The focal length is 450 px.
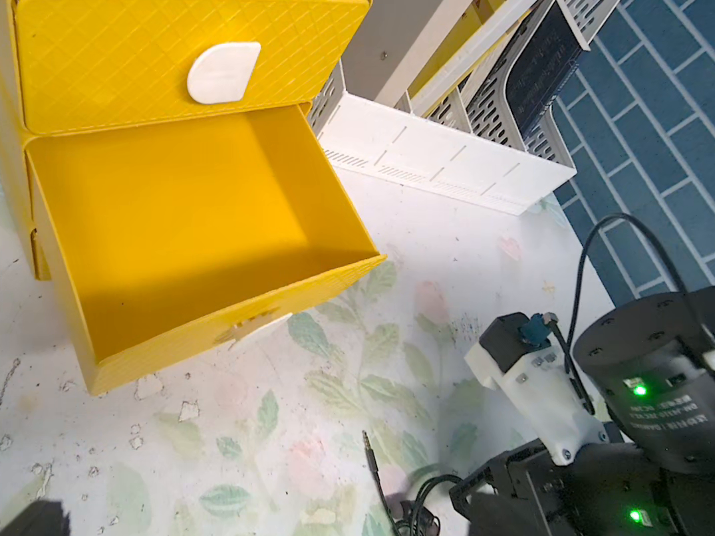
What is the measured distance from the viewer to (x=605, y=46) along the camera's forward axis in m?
0.747

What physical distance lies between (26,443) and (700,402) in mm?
355

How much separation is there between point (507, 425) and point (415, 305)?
5.41 inches

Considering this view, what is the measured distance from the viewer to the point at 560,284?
652 mm

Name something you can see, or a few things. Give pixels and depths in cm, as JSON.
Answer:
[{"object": "drawer", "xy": [192, 210], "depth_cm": 28.7}]

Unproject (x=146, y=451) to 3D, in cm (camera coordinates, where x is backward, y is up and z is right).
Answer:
(-28.8, -11.8, -14.5)

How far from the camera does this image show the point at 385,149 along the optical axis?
51.6 centimetres

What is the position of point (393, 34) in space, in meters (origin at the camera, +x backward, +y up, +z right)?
(-0.448, 0.214, 0.031)

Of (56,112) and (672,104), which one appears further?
(672,104)

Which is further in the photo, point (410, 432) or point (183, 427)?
point (410, 432)

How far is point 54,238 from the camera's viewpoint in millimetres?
185

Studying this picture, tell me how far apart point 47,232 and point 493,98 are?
55.6 cm

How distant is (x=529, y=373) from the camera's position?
0.326 metres

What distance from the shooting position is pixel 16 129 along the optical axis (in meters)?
0.183

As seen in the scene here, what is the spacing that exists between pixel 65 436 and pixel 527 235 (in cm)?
59.1

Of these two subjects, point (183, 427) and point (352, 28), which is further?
point (183, 427)

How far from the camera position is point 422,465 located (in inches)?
16.14

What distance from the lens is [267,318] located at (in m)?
0.276
